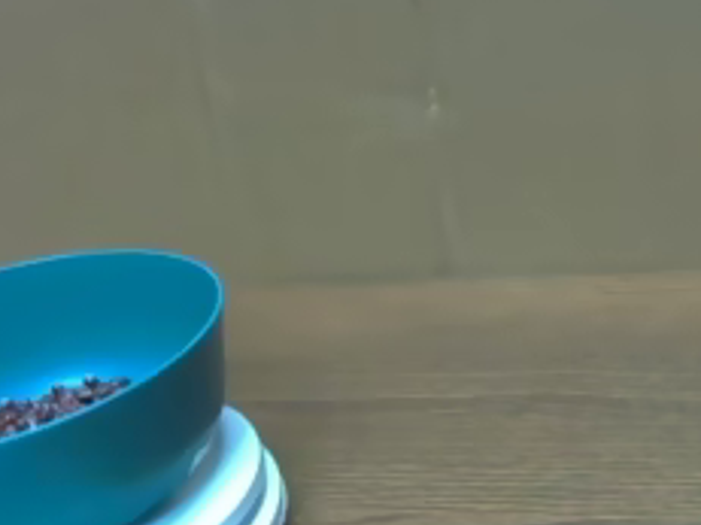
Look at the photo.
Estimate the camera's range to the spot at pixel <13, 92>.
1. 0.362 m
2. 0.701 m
2
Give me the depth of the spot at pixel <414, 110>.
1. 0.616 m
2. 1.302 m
1
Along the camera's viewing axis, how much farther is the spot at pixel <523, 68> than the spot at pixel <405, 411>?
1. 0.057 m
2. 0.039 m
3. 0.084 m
3
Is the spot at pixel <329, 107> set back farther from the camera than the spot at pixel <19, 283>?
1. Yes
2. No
1
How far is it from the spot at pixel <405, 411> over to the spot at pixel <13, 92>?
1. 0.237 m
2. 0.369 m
2
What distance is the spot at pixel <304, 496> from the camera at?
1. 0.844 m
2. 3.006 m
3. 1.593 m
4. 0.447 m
4
